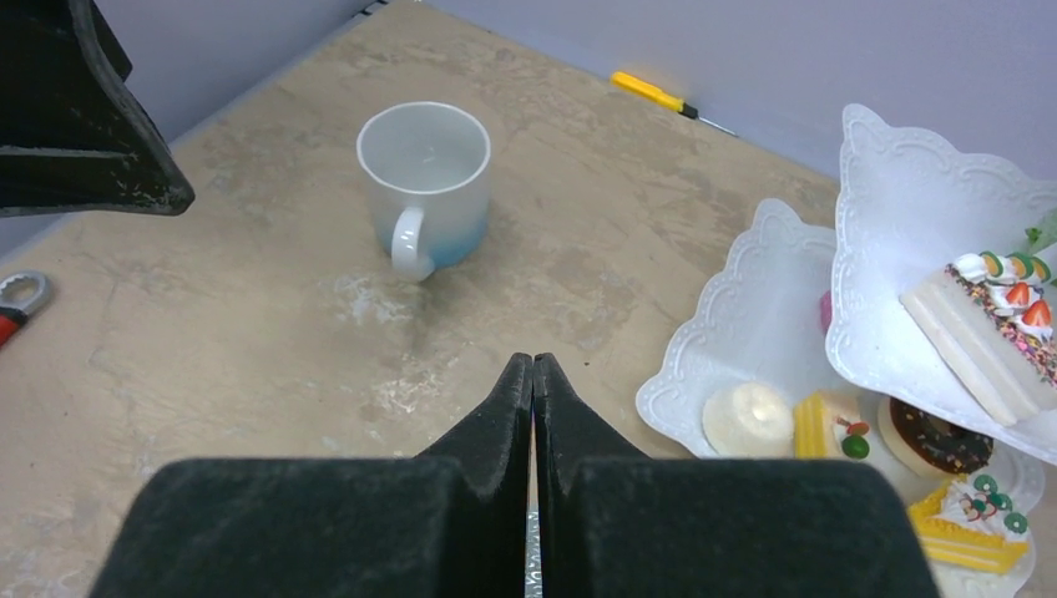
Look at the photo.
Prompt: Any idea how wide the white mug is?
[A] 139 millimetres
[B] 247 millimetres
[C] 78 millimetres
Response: [C]

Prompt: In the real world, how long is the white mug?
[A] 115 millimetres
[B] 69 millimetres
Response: [A]

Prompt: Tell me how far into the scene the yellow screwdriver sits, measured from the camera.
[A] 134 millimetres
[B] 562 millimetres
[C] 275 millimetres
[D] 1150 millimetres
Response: [B]

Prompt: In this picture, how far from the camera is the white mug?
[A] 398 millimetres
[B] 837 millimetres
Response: [A]

